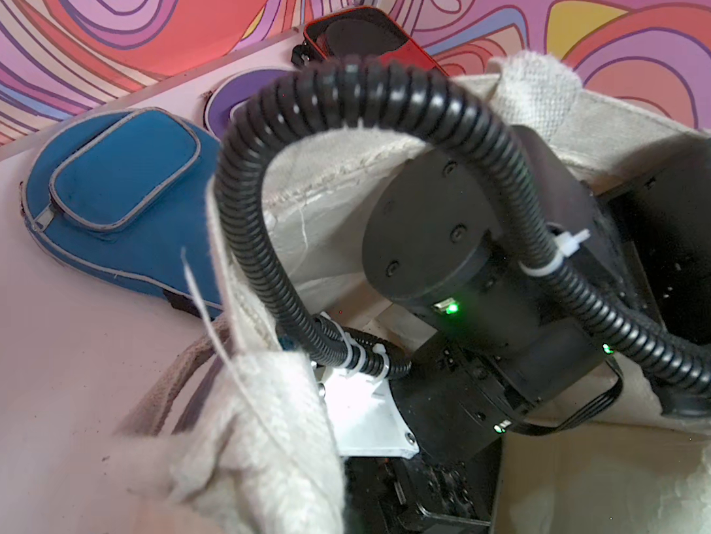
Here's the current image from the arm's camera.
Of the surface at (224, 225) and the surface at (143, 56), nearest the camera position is the surface at (224, 225).
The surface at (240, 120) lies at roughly 76 mm from the camera.
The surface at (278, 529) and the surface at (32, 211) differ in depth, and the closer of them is the surface at (278, 529).
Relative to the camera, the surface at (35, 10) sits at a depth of 423 mm.
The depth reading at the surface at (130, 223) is 397 mm.
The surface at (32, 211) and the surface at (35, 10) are 191 mm apart.
